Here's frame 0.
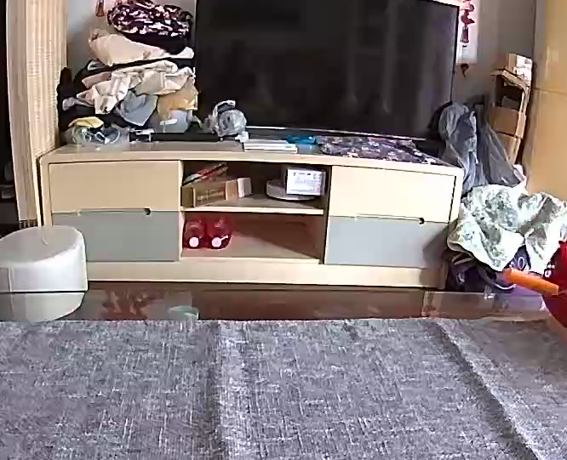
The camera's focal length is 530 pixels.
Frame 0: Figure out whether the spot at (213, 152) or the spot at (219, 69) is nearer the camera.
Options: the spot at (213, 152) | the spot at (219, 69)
the spot at (213, 152)
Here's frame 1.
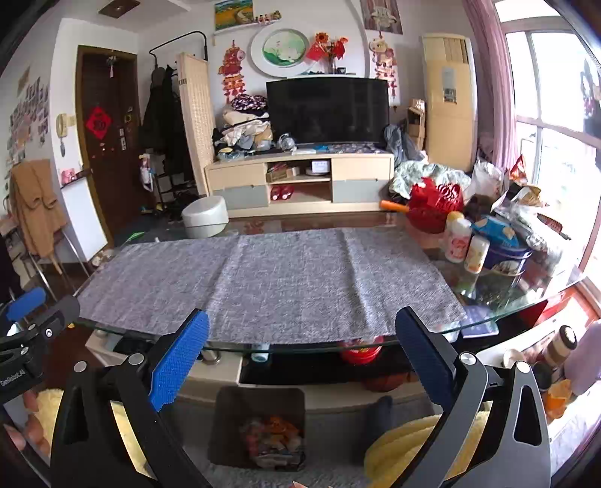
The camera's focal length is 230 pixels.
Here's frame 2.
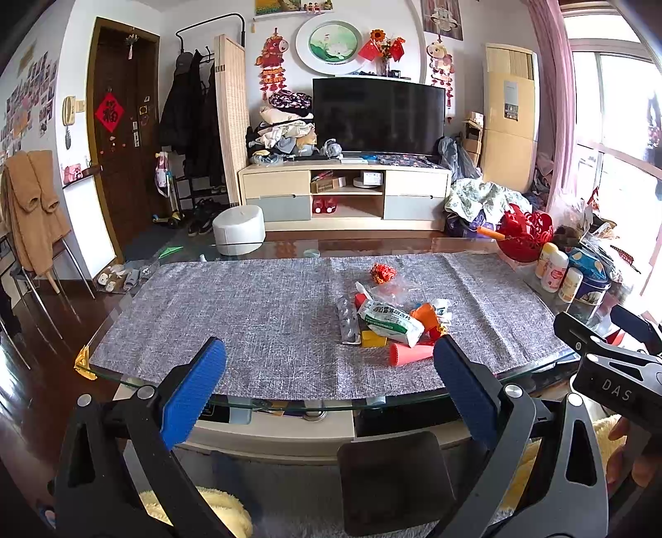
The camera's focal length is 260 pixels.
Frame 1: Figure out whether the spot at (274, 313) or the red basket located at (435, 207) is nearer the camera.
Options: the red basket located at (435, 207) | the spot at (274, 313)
the spot at (274, 313)
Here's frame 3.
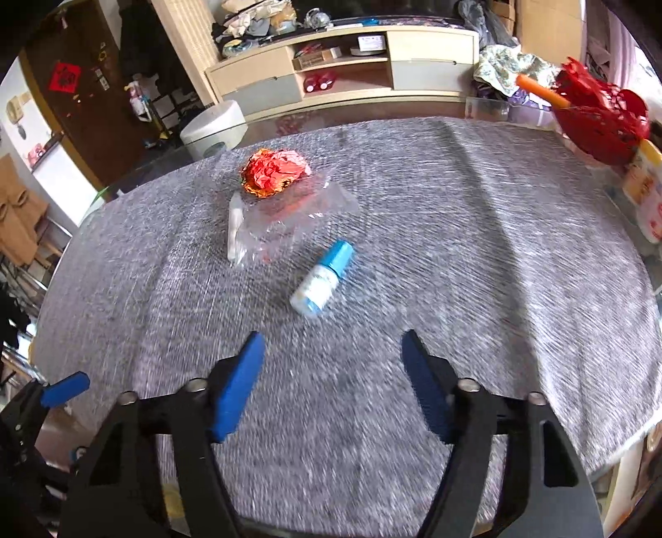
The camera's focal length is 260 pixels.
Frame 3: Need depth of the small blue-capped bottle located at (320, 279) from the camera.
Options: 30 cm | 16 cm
16 cm
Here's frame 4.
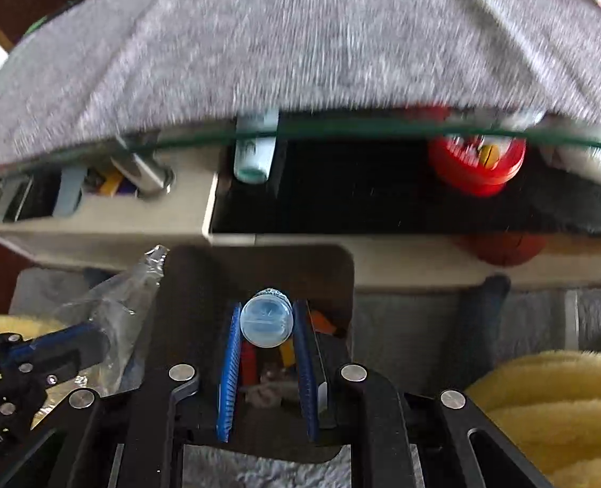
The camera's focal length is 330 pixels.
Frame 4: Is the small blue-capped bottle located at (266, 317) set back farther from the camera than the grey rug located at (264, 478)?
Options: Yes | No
No
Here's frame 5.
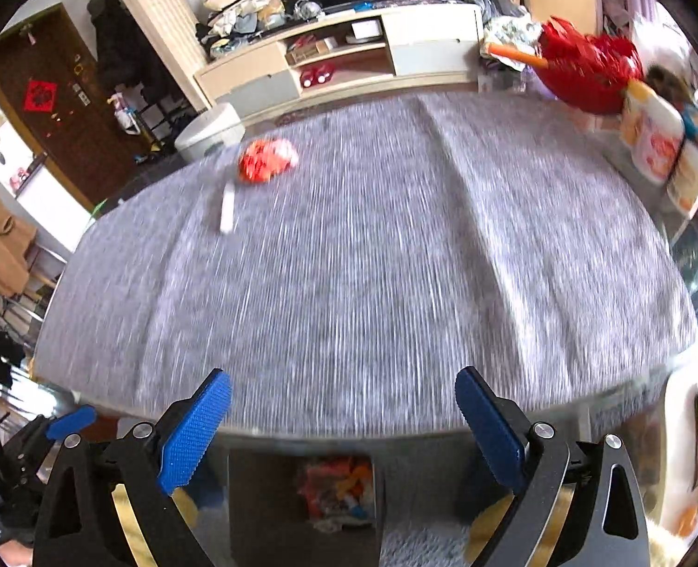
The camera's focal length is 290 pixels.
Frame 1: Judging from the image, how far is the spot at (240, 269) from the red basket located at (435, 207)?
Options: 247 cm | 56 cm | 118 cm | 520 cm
56 cm
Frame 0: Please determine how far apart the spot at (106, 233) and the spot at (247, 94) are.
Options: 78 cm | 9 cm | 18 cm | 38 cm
78 cm
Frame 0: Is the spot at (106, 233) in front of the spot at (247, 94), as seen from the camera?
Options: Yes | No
Yes
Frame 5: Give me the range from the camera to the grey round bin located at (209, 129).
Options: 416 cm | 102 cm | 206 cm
102 cm
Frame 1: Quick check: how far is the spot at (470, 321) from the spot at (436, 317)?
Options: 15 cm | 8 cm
8 cm
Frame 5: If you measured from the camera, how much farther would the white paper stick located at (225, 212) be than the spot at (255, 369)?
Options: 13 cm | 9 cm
9 cm
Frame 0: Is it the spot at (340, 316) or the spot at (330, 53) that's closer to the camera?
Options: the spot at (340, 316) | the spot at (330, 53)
the spot at (340, 316)
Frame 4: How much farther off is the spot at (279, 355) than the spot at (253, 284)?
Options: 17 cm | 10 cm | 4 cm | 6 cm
17 cm
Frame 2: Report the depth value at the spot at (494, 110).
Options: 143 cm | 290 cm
143 cm
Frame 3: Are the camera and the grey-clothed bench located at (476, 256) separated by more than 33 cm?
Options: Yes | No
No
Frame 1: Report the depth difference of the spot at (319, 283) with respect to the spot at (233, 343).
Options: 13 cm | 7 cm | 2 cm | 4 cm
13 cm
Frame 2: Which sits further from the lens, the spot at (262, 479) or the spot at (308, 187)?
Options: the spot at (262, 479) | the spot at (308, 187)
the spot at (308, 187)
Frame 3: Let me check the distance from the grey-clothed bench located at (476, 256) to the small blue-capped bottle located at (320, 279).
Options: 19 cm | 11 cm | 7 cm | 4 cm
11 cm
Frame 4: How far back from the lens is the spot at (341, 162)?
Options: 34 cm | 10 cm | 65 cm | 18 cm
34 cm
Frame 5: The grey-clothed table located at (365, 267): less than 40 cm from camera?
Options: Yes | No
Yes
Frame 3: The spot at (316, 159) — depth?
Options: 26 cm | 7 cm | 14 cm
26 cm
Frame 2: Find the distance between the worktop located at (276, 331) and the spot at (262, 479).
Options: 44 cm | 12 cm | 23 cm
44 cm
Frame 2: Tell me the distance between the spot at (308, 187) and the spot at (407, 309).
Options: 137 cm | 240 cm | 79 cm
137 cm
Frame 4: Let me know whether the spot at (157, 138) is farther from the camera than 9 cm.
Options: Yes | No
Yes
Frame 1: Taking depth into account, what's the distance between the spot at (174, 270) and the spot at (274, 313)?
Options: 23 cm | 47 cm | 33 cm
33 cm
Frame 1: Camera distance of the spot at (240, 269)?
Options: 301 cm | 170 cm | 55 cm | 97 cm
55 cm
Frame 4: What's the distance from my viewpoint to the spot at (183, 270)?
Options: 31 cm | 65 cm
31 cm
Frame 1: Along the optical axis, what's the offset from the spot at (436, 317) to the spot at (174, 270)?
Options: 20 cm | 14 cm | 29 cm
20 cm
